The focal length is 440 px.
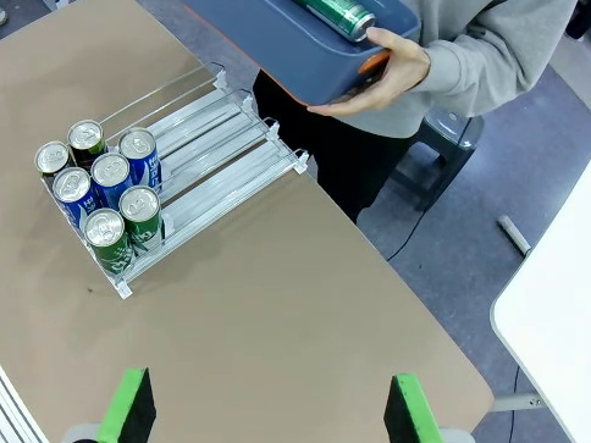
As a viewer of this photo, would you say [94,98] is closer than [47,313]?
No

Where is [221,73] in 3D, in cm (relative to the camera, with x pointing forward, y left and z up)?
(78.4, 13.4, 27.8)

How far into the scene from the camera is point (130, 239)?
0.574 meters

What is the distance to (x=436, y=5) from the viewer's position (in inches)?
21.65

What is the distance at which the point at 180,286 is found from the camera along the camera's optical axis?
0.636 m

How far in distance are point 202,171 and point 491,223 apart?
5.385 feet

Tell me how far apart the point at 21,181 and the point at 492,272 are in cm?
183.5

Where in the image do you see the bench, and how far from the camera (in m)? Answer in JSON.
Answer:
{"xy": [274, 298], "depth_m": 0.660}

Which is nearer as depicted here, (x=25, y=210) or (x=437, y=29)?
(x=437, y=29)

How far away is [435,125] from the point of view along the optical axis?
1522mm

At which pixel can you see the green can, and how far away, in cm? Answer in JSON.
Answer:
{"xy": [326, 1], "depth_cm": 55.4}

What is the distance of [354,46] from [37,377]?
25.71 inches

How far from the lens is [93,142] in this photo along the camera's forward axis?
0.565m

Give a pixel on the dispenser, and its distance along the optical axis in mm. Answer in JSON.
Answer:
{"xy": [214, 139], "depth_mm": 747}

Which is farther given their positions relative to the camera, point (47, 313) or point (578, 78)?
point (578, 78)

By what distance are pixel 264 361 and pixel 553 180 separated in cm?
221.7

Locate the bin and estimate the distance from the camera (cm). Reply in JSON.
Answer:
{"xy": [237, 4], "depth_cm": 50.4}

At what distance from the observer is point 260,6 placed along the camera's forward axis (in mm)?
481

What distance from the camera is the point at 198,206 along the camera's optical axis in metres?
0.690

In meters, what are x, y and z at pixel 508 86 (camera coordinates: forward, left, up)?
(0.569, -0.310, 0.200)

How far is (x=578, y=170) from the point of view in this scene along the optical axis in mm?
2282
